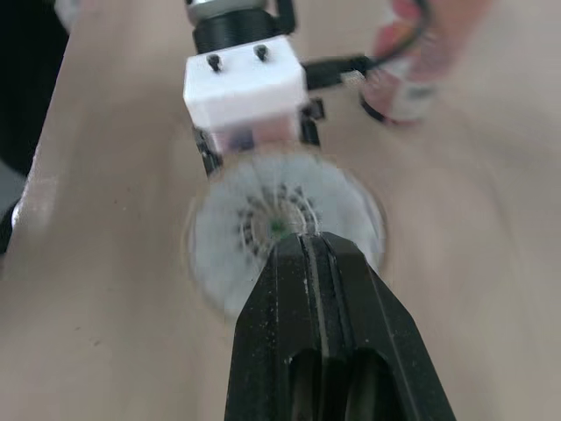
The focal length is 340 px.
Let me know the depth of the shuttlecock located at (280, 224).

The camera is 14.0 centimetres from the shuttlecock located at (280, 224).

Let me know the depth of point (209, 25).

The camera is 18.5 centimetres from point (209, 25).

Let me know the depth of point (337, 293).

The camera is 6.6 centimetres from point (337, 293).

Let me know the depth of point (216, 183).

The camera is 14.3 centimetres from point (216, 183).

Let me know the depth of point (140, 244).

The camera is 23.6 centimetres from point (140, 244).

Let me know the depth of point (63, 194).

The camera is 25.3 centimetres from point (63, 194).

